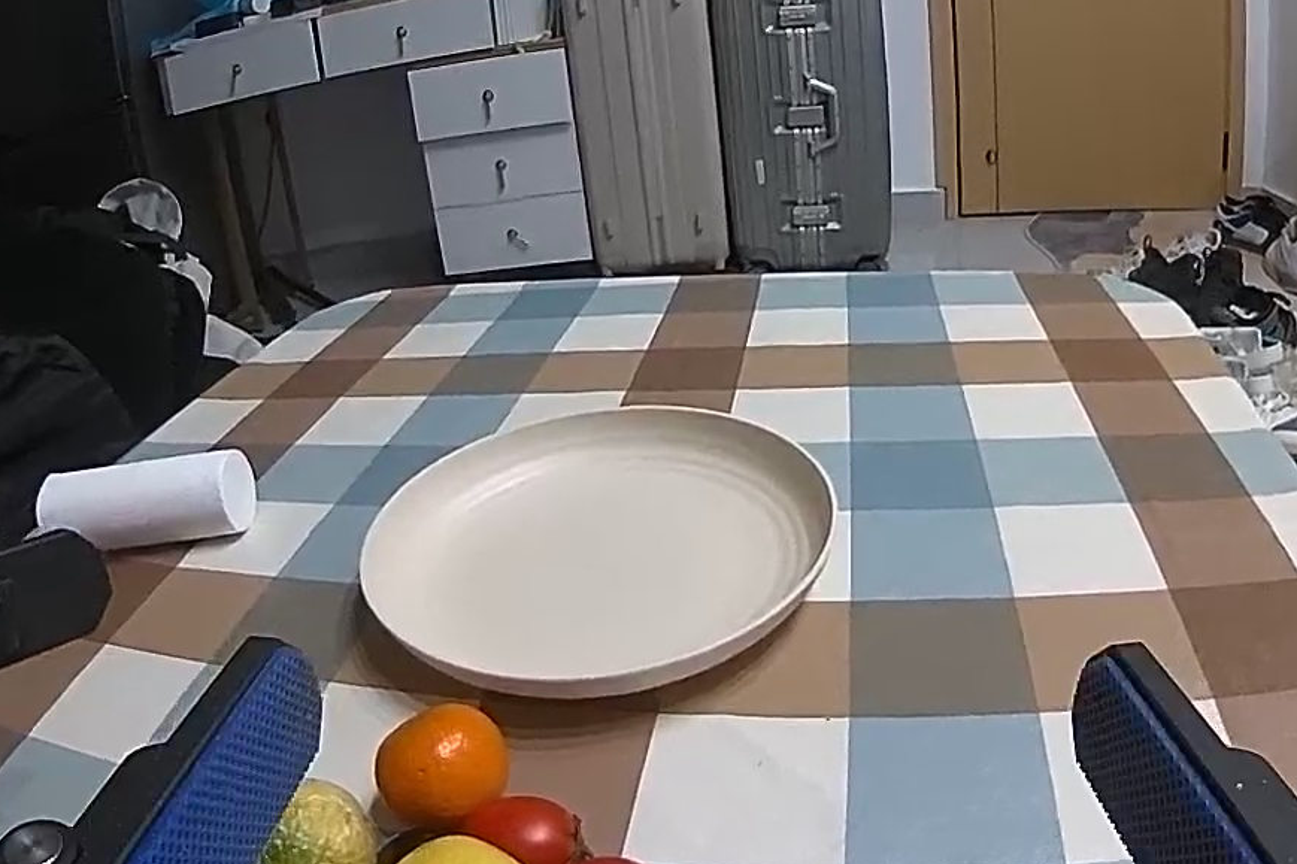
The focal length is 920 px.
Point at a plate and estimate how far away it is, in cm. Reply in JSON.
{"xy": [624, 549], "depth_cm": 39.4}
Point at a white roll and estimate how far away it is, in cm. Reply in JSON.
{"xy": [202, 496], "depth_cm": 41.0}
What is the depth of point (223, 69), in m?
1.808
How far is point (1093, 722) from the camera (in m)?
0.105
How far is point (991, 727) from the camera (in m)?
0.283
